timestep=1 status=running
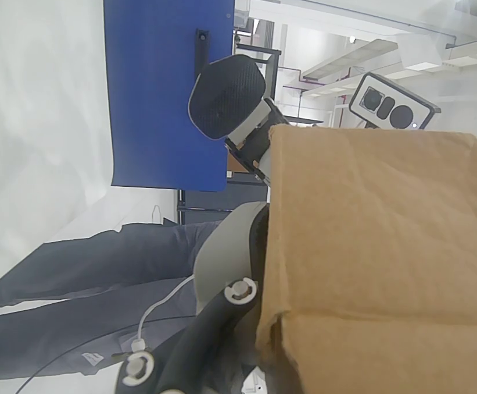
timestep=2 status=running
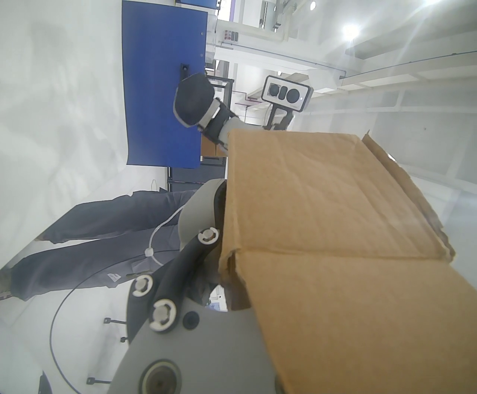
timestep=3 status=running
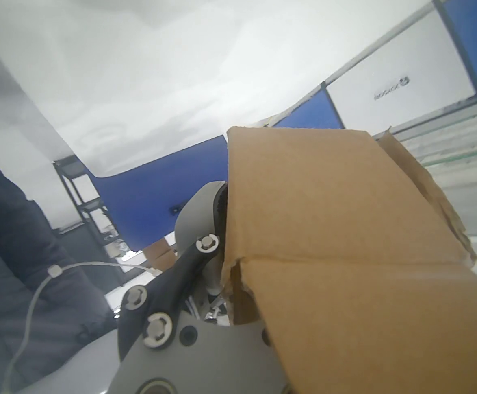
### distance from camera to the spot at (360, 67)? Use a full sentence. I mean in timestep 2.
The camera sees the spot at (360, 67) at a depth of 4.367 m.

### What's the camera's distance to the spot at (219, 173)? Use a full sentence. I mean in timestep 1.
The image puts the spot at (219, 173) at a depth of 0.570 m.

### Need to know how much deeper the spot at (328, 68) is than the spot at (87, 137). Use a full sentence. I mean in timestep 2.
Behind the spot at (87, 137), at a greater camera distance, sits the spot at (328, 68), by 4.102 m.

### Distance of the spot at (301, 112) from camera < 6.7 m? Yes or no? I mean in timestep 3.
yes

